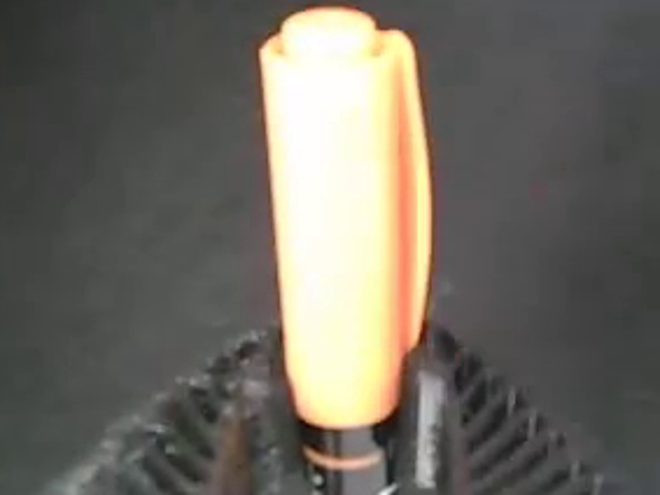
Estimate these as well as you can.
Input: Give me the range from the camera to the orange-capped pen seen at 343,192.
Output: ~112 millimeters
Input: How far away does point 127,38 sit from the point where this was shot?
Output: ~198 millimeters
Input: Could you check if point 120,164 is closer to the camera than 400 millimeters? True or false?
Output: true
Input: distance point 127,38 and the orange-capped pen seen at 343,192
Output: ~100 millimeters
